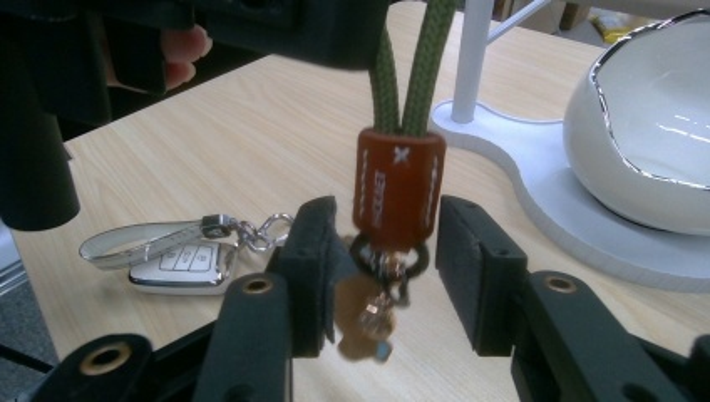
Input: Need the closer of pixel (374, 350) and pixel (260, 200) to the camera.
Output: Pixel (374, 350).
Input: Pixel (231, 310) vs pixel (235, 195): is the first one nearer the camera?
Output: Yes.
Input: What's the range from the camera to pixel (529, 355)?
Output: Around 69 mm.
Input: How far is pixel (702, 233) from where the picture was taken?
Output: Around 205 mm.
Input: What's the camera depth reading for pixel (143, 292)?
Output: Around 237 mm.
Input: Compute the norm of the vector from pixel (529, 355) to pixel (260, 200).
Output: Around 249 mm.
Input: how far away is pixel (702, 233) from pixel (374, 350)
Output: Around 204 mm.
